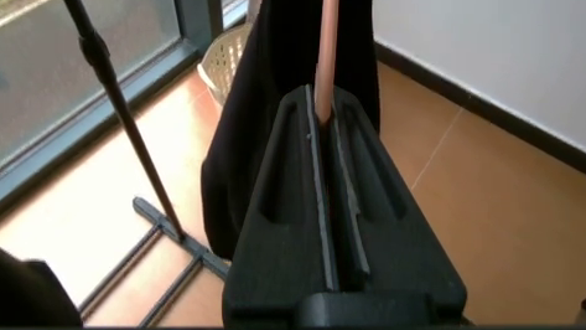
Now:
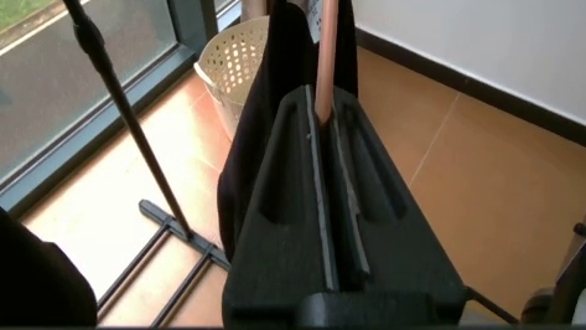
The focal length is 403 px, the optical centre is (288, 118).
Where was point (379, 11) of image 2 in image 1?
[389, 18]
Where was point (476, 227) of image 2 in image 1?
[465, 245]
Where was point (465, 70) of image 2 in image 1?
[469, 85]
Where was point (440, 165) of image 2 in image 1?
[435, 179]
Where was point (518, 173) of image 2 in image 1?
[512, 193]
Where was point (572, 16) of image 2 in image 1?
[584, 44]
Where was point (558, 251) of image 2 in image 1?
[543, 276]
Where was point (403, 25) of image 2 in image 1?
[411, 34]
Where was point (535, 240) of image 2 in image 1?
[522, 263]
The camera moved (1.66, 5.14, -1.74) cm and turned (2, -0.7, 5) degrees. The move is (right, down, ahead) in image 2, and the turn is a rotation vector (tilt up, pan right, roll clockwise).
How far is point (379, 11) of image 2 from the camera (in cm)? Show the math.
Match in image 1: (389, 18)
Lens distortion: small
With the camera's turn undone = (389, 18) rotated by (-2, 0.7, -5) degrees = (385, 24)
Disparity in y = 24 - 11 = 13 px
Pixels from centre = 24 - 118 = -94 px
Depth = (focal length * move down - pixels from centre * move ahead) / disparity = (403 * 5.14 - (-94) * (-1.74)) / 13 = (2071.42 - 163.56) / 13 = 1907.86 / 13 = 146.8 cm
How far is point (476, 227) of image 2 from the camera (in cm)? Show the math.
Match in image 1: (465, 245)
Lens distortion: small
With the camera's turn undone = (465, 245) rotated by (-2, 0.7, -5) degrees = (484, 245)
Disparity in y = 245 - 227 = 18 px
Pixels from centre = 245 - 118 = 127 px
Depth = (focal length * move down - pixels from centre * move ahead) / disparity = (403 * 5.14 - 127 * (-1.74)) / 18 = (2071.42 - (-220.98)) / 18 = 2292.4 / 18 = 127.4 cm
